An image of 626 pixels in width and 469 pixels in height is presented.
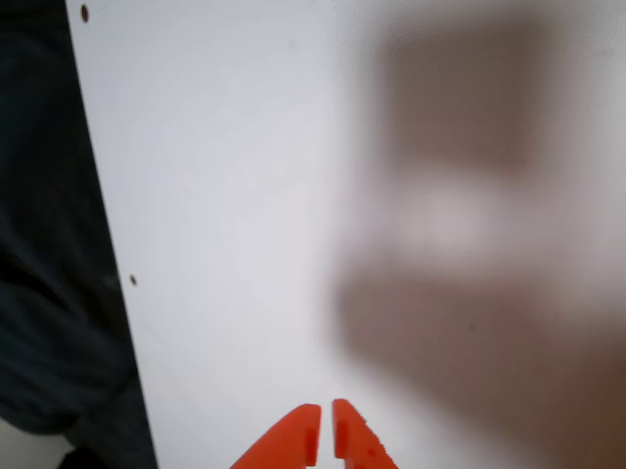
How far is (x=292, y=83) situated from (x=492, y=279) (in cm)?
10.2

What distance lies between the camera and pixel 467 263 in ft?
0.385

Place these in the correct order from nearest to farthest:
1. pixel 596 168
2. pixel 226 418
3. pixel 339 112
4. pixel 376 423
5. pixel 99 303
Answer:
pixel 596 168 → pixel 339 112 → pixel 376 423 → pixel 226 418 → pixel 99 303

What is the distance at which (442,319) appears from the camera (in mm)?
129

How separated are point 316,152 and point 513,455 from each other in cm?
14.1

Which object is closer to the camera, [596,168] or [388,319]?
[596,168]

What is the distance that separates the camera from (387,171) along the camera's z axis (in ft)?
0.400

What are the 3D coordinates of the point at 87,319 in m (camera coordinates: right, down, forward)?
(-0.258, 0.092, 0.395)

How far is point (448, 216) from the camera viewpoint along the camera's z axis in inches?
4.54

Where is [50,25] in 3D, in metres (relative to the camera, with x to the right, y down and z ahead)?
(-0.213, -0.176, 0.273)

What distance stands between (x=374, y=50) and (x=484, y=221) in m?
0.066

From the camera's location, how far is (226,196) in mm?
172

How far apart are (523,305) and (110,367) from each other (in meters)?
0.499

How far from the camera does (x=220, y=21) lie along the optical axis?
0.140 metres

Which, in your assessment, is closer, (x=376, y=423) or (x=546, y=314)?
(x=546, y=314)

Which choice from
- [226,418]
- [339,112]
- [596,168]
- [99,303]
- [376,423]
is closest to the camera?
[596,168]

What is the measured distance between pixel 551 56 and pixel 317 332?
136 mm

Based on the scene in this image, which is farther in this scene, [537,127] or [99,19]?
[99,19]

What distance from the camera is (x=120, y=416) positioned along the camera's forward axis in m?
0.568

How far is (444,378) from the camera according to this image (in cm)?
13.7

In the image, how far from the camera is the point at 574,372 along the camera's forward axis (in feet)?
0.361

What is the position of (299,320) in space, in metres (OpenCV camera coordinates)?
(-0.006, 0.041, 0.171)

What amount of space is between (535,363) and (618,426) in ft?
0.104
